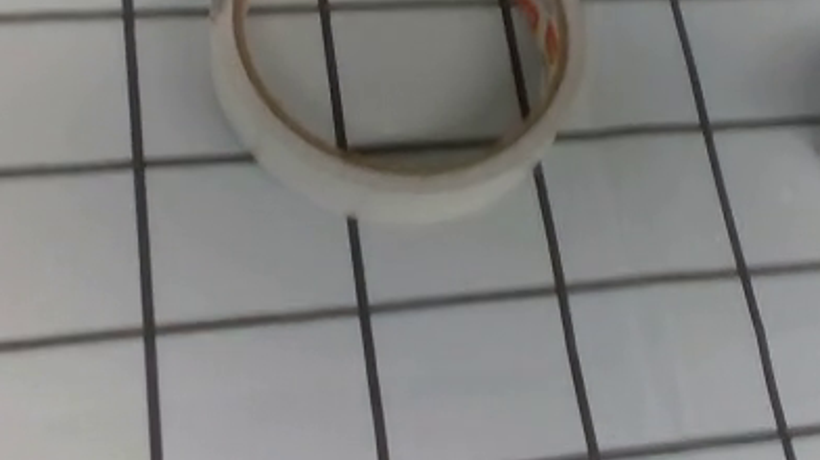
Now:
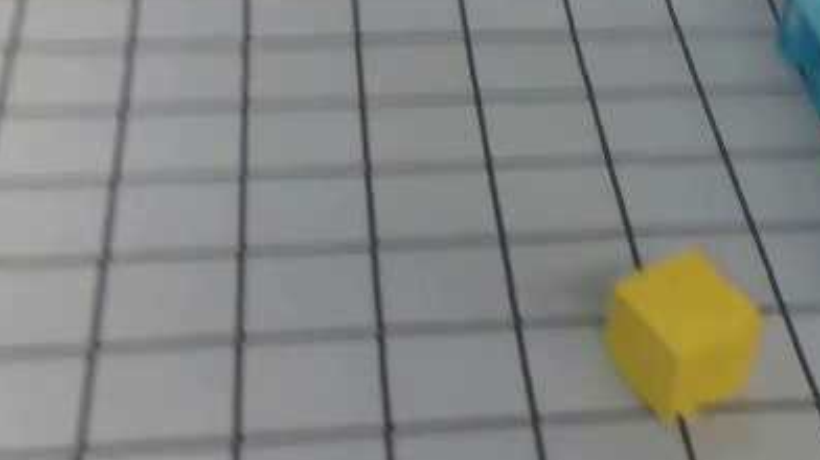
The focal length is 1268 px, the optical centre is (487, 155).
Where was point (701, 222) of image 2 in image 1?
out of view
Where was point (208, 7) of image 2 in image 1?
out of view
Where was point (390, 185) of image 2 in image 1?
out of view
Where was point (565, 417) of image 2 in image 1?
out of view
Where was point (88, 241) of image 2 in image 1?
out of view
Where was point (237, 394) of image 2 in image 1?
out of view
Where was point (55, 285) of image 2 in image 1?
out of view
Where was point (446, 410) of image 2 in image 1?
out of view
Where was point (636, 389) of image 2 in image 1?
out of view
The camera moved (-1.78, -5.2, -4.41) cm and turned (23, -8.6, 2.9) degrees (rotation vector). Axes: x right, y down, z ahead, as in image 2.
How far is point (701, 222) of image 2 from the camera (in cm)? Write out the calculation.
In image 1: out of view, so can't triangulate
Estimated depth ≈ 52.8 cm
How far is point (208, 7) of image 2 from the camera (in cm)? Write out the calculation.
In image 1: out of view, so can't triangulate
Estimated depth ≈ 62.4 cm
